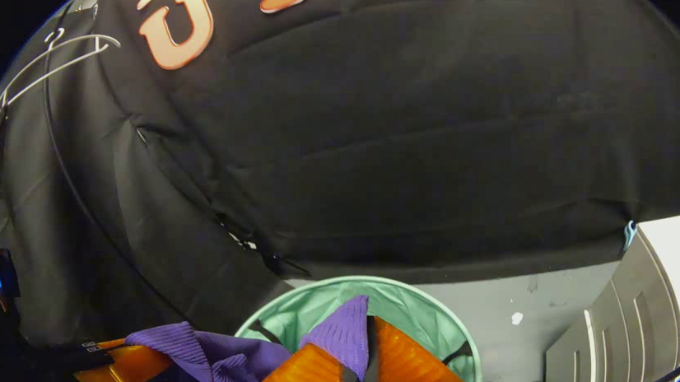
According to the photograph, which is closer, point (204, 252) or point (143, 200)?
point (143, 200)

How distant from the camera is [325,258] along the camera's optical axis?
39.18 inches

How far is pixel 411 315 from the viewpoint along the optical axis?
16.19 inches

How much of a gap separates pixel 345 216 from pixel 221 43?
712 millimetres

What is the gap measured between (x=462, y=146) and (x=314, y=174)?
1.373 ft

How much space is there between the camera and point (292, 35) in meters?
0.534

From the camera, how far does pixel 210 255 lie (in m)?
0.879

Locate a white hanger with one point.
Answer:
(53, 64)

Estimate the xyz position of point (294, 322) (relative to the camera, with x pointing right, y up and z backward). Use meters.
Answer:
(-0.092, -0.282, -0.441)

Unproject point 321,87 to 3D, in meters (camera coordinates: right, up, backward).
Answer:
(-0.048, 0.290, -0.605)

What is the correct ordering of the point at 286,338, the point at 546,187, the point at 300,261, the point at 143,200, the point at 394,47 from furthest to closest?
the point at 300,261 > the point at 143,200 > the point at 546,187 > the point at 394,47 > the point at 286,338

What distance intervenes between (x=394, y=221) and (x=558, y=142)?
0.570m

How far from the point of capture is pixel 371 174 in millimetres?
725

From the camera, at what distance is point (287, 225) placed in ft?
3.033

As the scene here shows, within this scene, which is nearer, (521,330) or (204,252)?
(521,330)

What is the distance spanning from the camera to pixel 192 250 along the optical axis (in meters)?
0.833

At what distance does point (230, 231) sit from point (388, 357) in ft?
3.314

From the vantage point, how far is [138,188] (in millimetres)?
726
